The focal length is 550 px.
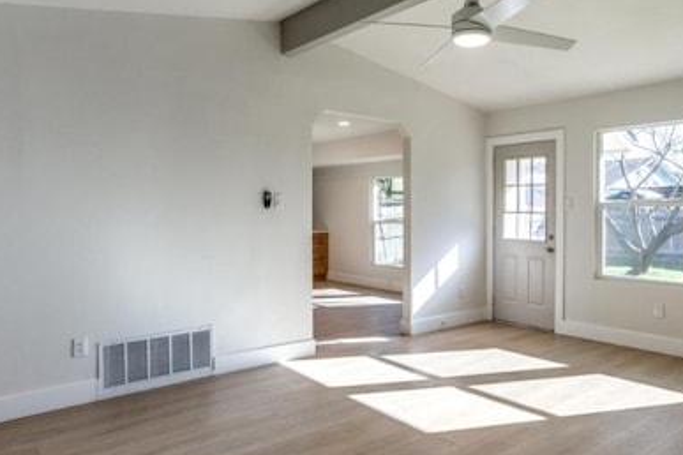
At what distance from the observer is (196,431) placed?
3422 mm

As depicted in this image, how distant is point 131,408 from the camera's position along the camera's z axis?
385cm

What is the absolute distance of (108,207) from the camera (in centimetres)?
397

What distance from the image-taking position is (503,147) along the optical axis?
6109 mm

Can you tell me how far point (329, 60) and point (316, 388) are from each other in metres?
2.83

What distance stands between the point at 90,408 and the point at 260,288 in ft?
4.83

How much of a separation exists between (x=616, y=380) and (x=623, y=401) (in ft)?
1.53

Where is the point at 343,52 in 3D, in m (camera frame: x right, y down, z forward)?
(0.03, -1.64, 5.02)

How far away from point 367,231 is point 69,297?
587cm

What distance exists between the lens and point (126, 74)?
3.99m

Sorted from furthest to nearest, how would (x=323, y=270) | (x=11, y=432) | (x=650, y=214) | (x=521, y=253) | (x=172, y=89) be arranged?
(x=323, y=270) → (x=521, y=253) → (x=650, y=214) → (x=172, y=89) → (x=11, y=432)

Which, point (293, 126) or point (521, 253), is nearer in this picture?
point (293, 126)

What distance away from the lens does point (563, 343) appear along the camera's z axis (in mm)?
5197

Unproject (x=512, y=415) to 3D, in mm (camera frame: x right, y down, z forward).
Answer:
(1100, 1194, 3464)

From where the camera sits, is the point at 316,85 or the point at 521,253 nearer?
the point at 316,85

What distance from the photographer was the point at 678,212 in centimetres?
473

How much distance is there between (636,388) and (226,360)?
3.13m

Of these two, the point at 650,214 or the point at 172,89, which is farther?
the point at 650,214

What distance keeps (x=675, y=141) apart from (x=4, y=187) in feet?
17.4

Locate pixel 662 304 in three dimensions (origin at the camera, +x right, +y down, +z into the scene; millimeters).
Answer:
(2925, 696, 4776)

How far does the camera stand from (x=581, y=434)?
124 inches

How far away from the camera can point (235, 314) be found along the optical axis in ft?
15.0

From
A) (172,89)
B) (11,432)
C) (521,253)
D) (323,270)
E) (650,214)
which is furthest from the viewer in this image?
(323,270)
